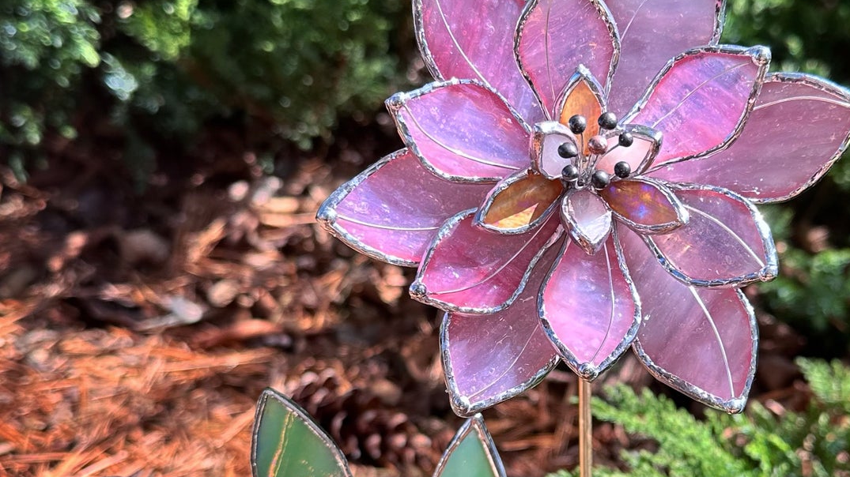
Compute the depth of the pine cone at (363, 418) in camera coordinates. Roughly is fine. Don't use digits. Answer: Twenty inches
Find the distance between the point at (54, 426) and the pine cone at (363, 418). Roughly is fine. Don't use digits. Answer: Four inches
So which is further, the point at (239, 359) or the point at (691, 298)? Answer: The point at (239, 359)
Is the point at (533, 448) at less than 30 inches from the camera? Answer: Yes
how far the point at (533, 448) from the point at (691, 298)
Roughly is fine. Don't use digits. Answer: Eight inches
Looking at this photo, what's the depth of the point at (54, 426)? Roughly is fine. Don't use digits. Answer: Nineteen inches
